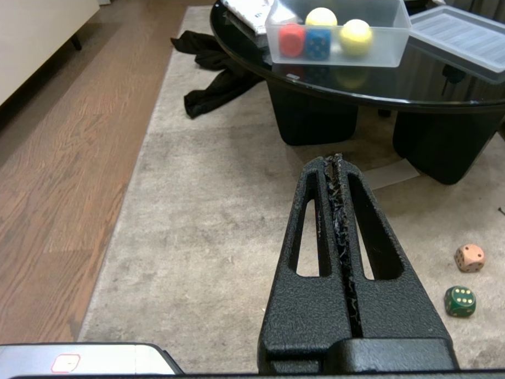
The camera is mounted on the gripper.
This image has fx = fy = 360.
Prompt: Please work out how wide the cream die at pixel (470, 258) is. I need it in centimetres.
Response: Best guess: 6.3 cm.

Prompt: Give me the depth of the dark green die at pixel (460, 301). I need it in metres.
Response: I'd estimate 0.713 m.

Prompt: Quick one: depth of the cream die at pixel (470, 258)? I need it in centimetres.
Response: Approximately 79.3 cm.

